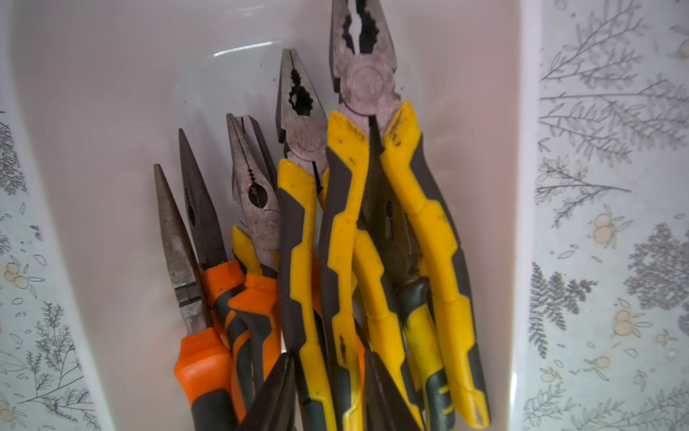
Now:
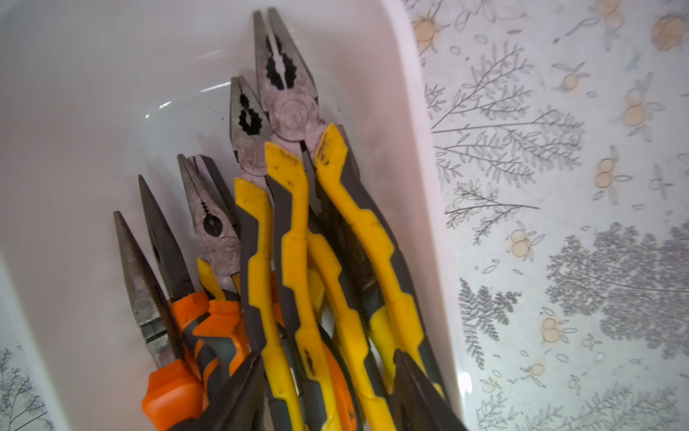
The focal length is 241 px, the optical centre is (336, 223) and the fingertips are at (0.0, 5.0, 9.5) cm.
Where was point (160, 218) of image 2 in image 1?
[199, 178]
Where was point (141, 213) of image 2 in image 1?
[179, 170]
